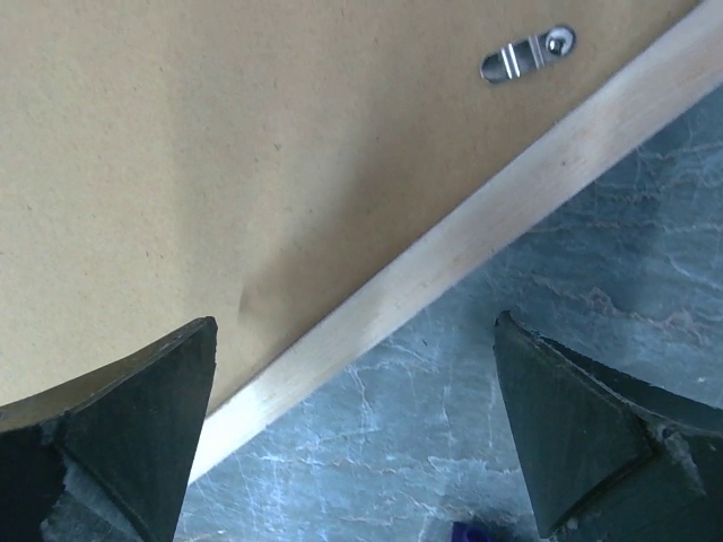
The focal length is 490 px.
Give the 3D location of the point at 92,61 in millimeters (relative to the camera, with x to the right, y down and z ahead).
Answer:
(-85, -66, 153)

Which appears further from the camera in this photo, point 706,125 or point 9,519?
point 706,125

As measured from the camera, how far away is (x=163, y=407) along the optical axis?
107mm

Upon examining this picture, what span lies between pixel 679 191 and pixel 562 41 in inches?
1.98

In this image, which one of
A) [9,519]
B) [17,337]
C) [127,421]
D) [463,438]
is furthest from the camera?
[17,337]

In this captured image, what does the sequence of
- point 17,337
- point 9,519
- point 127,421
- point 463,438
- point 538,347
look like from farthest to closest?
point 17,337
point 463,438
point 538,347
point 127,421
point 9,519

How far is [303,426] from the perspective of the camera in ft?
0.605

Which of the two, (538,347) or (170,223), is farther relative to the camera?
(170,223)

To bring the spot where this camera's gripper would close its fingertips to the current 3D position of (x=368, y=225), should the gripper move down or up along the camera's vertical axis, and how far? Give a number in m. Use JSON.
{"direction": "up", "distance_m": 0.031}

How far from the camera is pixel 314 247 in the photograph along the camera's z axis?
152 mm

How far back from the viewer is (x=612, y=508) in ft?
0.263

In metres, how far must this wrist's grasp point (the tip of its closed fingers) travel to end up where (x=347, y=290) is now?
0.013

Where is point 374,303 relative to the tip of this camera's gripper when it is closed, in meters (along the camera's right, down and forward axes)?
(0.006, -0.007, 0.004)

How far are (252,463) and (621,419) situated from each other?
0.516 ft

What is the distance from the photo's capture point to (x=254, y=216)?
154 mm

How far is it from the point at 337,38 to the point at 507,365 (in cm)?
10.1

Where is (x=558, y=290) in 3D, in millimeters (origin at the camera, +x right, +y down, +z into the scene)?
(58, 6, 145)

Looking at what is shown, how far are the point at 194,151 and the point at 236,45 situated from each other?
1.35 inches

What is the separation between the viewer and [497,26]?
12.3 centimetres

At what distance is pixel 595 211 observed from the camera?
0.445 ft

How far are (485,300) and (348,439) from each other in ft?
0.245

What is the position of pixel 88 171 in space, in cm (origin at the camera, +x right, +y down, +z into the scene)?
(-9.2, -3.4, 16.4)

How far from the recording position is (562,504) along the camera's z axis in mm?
100

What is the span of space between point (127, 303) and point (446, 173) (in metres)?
0.122

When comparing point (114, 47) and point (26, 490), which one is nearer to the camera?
point (26, 490)

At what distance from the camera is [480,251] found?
14.4cm

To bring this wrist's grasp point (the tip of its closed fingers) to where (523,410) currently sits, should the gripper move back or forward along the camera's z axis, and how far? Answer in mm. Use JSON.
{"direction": "back", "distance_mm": 26}
